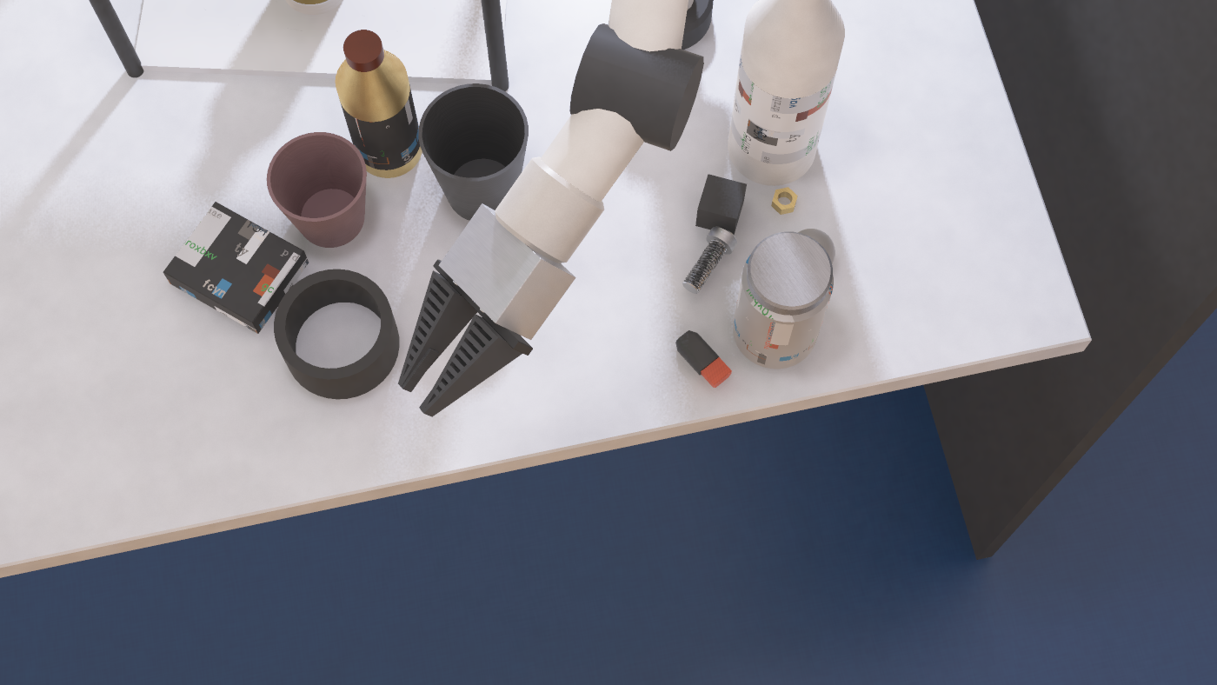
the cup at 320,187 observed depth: 1.41 metres.
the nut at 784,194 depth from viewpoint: 1.41 metres.
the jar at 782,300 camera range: 1.24 metres.
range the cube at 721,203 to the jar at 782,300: 0.16 metres.
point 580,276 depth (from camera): 1.39 metres.
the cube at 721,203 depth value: 1.37 metres.
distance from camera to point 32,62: 1.46 metres.
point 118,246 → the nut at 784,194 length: 0.56 metres.
